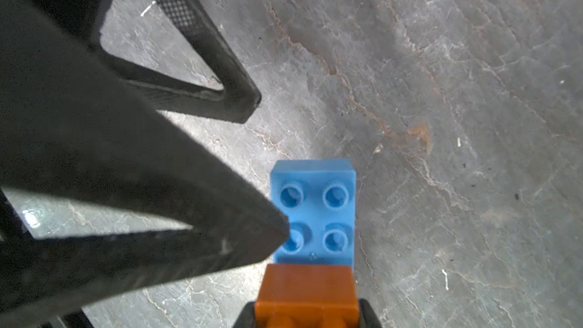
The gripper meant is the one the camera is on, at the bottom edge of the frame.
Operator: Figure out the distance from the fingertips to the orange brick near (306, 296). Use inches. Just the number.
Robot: 0.7
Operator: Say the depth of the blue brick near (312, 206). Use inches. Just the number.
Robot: 3.9
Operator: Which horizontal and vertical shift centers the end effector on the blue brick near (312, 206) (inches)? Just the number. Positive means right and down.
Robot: [0.1, -1.2]
